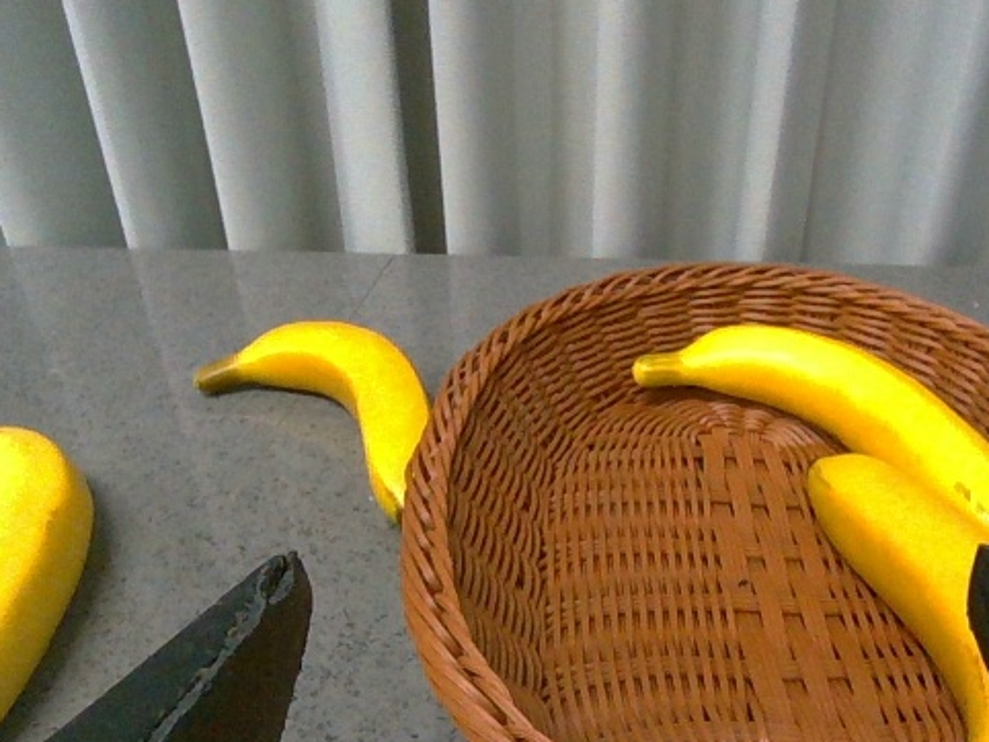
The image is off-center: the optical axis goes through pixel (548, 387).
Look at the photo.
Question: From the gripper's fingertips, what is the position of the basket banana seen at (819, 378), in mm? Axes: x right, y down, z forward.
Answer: [115, -27, 271]

